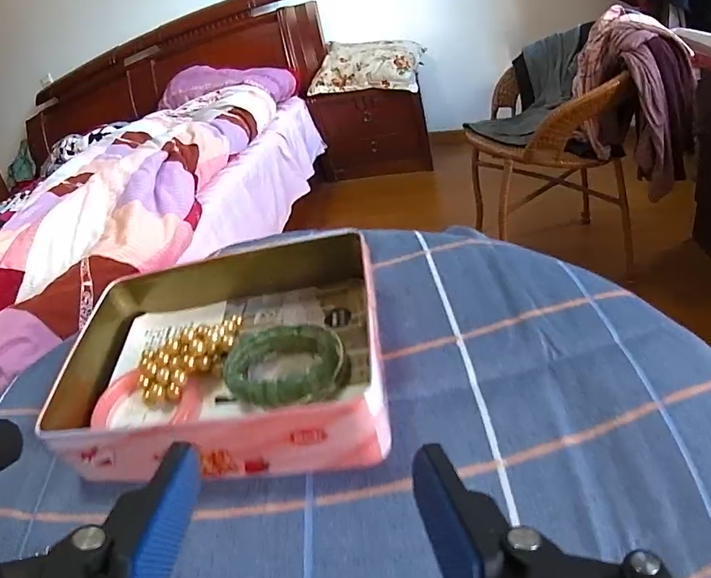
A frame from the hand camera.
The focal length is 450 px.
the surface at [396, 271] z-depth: 12.7 in.
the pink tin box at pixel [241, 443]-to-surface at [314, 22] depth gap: 67.1 in.
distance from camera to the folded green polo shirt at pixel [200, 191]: No folded green polo shirt in view.
